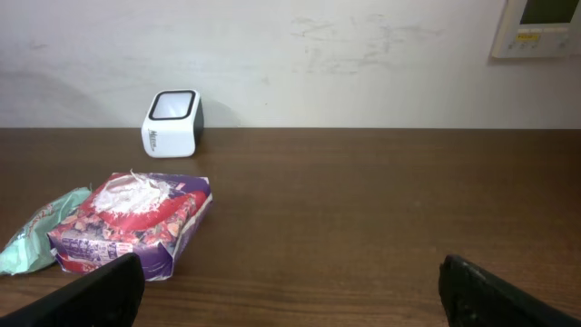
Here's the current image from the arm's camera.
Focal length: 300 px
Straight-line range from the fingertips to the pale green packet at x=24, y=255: 321 mm.
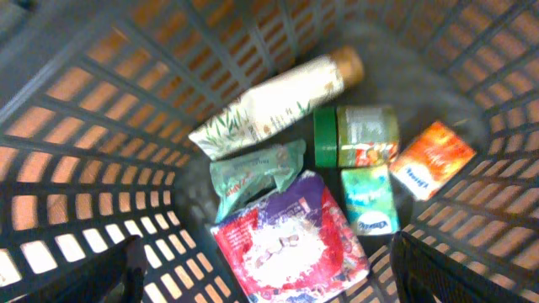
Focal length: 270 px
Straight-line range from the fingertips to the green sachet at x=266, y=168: 206 mm.
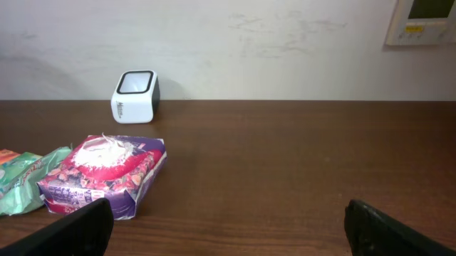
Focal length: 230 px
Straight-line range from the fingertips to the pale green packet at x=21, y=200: 319 mm.
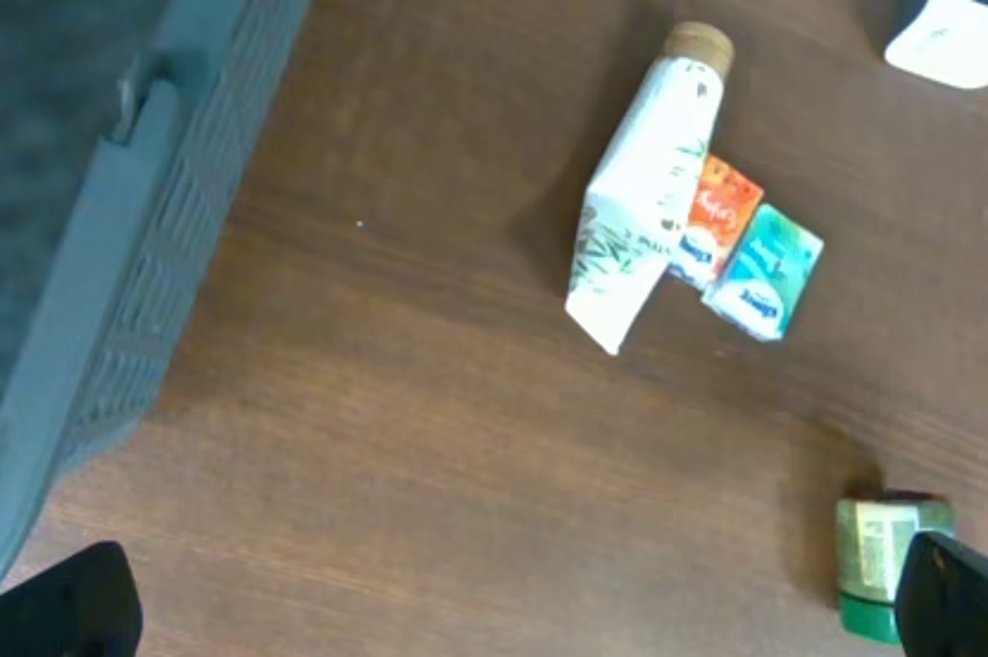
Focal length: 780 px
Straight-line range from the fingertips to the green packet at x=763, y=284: 426 mm.
